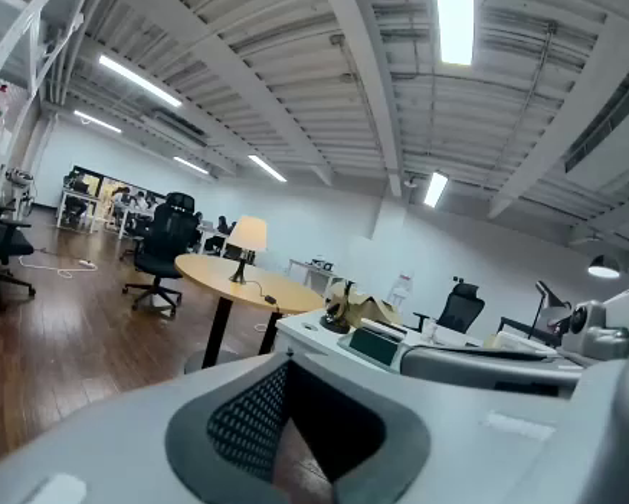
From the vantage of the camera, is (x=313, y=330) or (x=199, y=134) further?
(x=199, y=134)

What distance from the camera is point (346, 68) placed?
1940 mm

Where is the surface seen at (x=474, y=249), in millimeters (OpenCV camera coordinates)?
(3142, -28, 3854)

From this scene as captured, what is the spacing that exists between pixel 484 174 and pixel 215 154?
5.862 metres

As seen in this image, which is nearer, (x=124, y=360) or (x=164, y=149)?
(x=124, y=360)

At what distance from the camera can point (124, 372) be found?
0.929 m

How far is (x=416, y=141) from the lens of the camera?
2.917 metres

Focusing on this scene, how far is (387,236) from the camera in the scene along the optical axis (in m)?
4.402

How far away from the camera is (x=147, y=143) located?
414.6 centimetres

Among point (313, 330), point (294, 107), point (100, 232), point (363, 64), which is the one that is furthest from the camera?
point (100, 232)

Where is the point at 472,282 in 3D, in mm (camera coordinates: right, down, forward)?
(3073, 602, 3796)

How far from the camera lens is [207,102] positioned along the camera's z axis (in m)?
3.105

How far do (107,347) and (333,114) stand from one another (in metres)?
3.663

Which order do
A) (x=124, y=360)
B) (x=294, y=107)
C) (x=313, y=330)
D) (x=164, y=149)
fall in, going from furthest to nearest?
1. (x=164, y=149)
2. (x=294, y=107)
3. (x=124, y=360)
4. (x=313, y=330)

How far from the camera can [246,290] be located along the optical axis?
1.043 meters

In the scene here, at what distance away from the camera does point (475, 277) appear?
12.428 feet

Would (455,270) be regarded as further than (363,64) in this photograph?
Yes

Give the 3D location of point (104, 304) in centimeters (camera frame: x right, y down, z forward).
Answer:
(-189.2, 50.3, 142.3)

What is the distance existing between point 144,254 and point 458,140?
162.40 inches

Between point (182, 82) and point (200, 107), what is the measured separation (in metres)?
0.719

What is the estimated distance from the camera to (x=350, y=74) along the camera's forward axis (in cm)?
201.3

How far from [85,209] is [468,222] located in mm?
8487

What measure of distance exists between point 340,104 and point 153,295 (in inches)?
132.86
